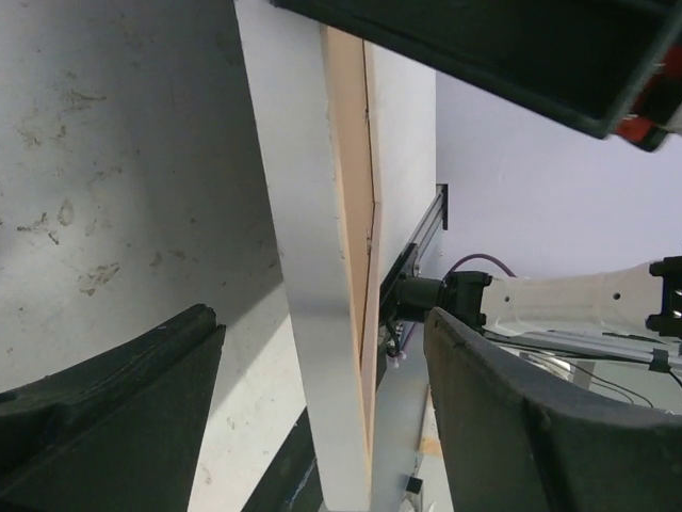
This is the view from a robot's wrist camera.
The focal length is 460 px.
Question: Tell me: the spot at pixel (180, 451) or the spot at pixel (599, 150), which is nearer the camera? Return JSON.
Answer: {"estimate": "spot at pixel (180, 451)"}

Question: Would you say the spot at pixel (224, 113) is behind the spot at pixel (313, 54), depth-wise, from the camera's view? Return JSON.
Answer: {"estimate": true}

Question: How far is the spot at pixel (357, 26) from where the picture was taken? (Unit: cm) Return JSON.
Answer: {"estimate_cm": 9.9}

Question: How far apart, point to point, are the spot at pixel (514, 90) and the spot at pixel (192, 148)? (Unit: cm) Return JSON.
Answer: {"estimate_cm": 19.5}

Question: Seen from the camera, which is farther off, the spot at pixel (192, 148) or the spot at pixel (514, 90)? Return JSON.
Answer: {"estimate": "spot at pixel (192, 148)"}

